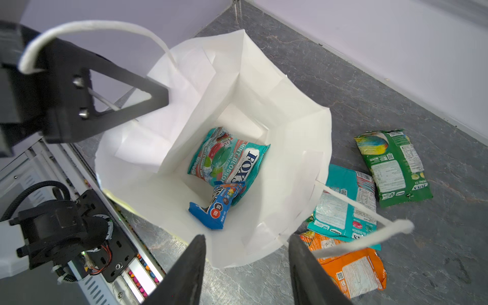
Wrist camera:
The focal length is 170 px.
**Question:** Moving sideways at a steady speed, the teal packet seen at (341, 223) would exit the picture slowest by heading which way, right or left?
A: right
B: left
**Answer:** B

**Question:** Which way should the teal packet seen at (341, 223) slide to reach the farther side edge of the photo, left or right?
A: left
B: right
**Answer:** A

